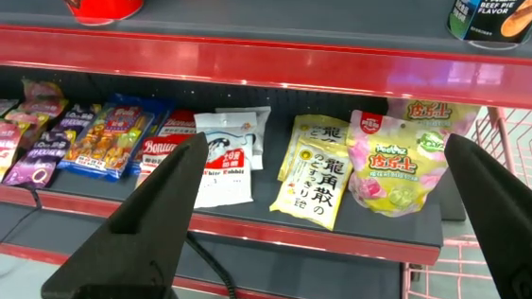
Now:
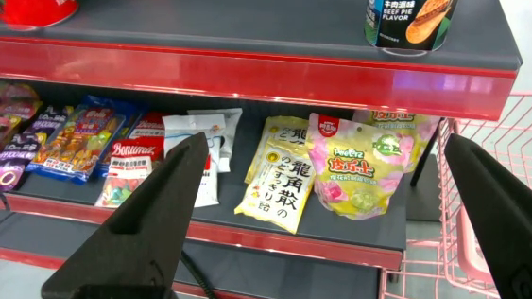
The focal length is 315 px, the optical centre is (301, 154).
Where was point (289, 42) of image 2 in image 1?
[376, 35]
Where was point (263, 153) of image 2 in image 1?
[295, 151]
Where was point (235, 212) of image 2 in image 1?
[271, 209]
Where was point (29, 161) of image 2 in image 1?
[60, 158]
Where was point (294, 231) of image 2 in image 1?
[331, 227]
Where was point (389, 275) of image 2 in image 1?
[412, 274]
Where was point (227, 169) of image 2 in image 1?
[260, 167]
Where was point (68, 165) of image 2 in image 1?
[100, 162]
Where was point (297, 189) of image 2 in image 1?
[332, 186]
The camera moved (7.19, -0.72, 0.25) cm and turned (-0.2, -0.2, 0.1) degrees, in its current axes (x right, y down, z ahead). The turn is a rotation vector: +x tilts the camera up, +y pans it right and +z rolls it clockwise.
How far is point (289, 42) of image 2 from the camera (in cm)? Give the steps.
Match in image 1: (376, 35)
Lens distortion: small
Without the rotation = (376, 35) rotated by (0.2, 0.2, -0.1) degrees = (377, 34)
Disparity in x = 377 - 289 = 88 px
Pixels from centre = 377 - 301 = 76 px
Depth = (focal length * move right - pixels from centre * move ahead) / disparity = (315 * 7.19 - 76 * 0.25) / 88 = (2264.85 - 19) / 88 = 2245.85 / 88 = 25.5 cm
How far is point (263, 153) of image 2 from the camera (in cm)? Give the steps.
Match in image 1: (295, 151)
Lens distortion: small
Without the rotation = (295, 151) rotated by (0.2, 0.2, -0.1) degrees = (296, 150)
Disparity in x = 296 - 263 = 33 px
Pixels from centre = 296 - 301 = -5 px
Depth = (focal length * move right - pixels from centre * move ahead) / disparity = (315 * 7.19 - (-5) * 0.25) / 33 = (2264.85 - (-1.25)) / 33 = 2266.1 / 33 = 68.7 cm
